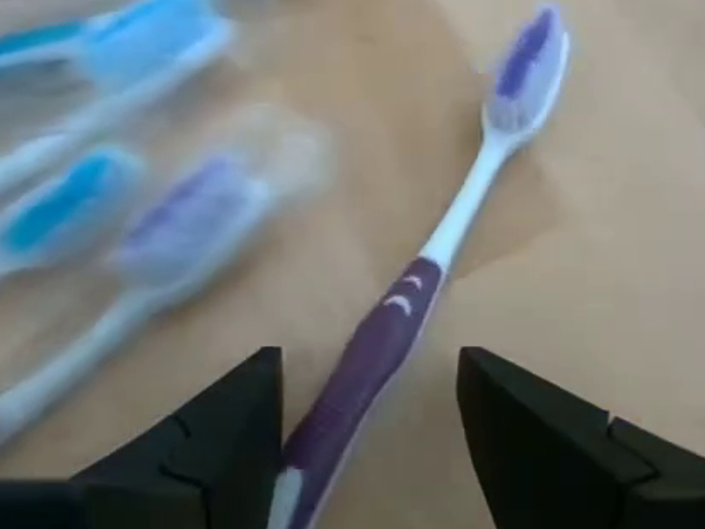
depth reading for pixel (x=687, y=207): 14 centimeters.
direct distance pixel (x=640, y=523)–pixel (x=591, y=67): 12 centimeters.
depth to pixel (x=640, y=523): 6 centimeters.
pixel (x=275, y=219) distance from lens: 11 centimeters.
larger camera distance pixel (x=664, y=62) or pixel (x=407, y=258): Pixel (x=664, y=62).
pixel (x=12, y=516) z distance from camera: 3 centimeters.
